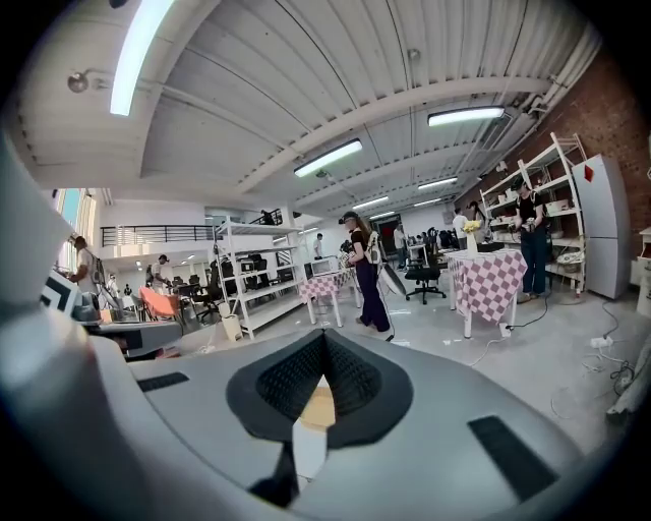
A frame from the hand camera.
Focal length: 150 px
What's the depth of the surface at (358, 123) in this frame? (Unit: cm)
158.7 cm

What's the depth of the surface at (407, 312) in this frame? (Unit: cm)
203.8 cm

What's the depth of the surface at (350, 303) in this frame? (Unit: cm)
299.1 cm

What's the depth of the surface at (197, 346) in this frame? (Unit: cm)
172.2 cm

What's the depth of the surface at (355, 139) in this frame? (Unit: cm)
176.6 cm

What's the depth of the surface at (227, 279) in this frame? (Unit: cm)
228.4 cm

